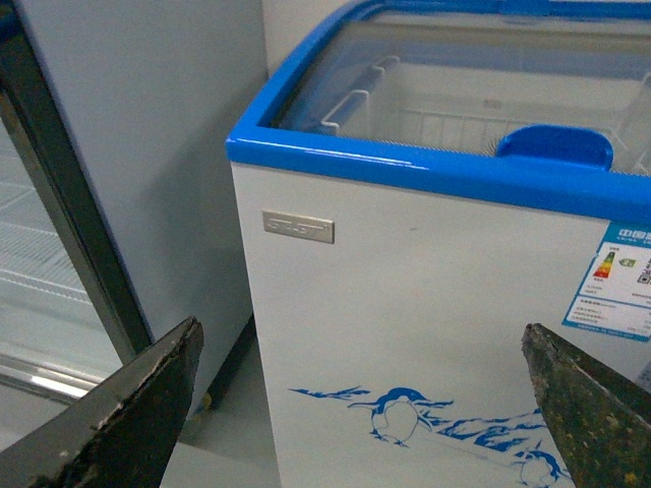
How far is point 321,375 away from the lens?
50.0cm

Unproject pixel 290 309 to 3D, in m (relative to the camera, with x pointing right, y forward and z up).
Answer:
(-0.038, 0.448, -0.066)

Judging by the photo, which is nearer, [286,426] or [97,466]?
[97,466]

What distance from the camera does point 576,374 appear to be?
81 millimetres

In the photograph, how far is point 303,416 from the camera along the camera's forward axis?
57.0 centimetres

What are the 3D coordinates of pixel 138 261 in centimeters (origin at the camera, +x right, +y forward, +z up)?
(-28.1, 61.0, -1.8)

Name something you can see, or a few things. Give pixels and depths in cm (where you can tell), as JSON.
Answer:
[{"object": "tall grey cabinet", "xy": [133, 133]}, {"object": "blue penguin drawing", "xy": [402, 412], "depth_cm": 49.2}, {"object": "small metal nameplate", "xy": [297, 227], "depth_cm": 38.1}]

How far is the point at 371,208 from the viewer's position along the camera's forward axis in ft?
1.126

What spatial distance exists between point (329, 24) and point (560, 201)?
0.385 metres

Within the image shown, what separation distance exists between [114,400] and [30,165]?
0.481 m

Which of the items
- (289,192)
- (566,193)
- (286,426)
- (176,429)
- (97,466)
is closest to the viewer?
(97,466)

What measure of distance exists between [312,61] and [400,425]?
1.488ft

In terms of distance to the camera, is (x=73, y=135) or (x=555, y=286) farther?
(x=73, y=135)

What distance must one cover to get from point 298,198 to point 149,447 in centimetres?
29.8

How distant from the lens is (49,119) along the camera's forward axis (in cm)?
42.3

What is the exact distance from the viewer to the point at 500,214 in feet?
1.009

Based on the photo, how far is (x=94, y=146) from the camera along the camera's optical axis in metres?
0.487

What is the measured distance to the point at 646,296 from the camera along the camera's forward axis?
30.9 cm
